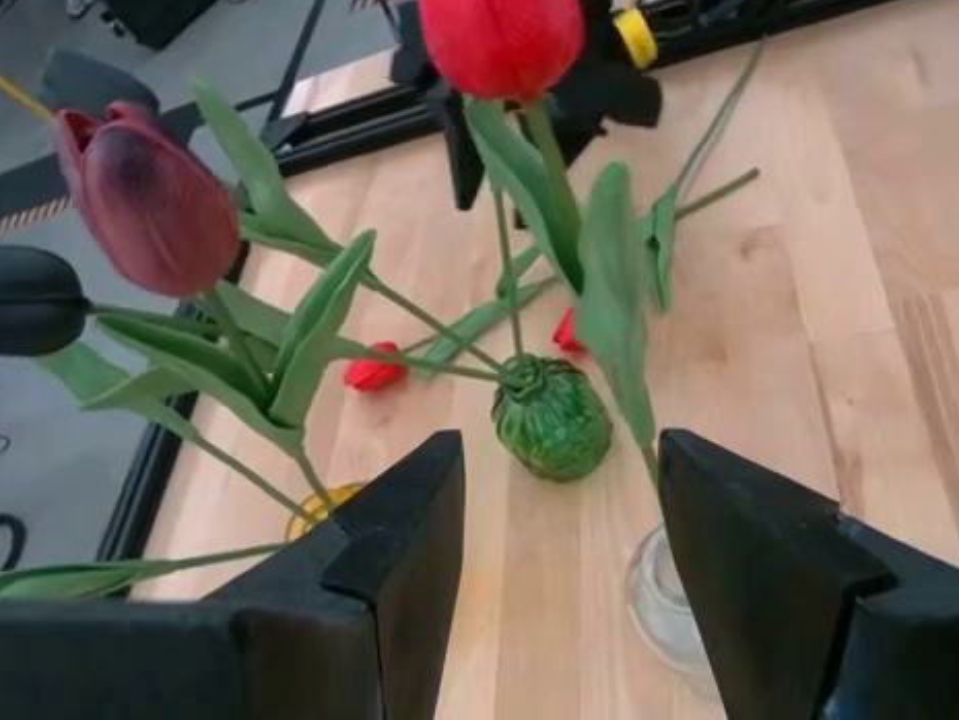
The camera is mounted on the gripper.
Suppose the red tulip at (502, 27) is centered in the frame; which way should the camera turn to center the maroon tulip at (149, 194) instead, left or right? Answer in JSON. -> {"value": "left"}
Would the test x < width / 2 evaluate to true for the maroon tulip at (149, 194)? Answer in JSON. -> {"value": "yes"}
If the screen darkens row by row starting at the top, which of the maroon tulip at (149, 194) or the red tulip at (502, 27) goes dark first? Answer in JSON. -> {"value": "the red tulip"}
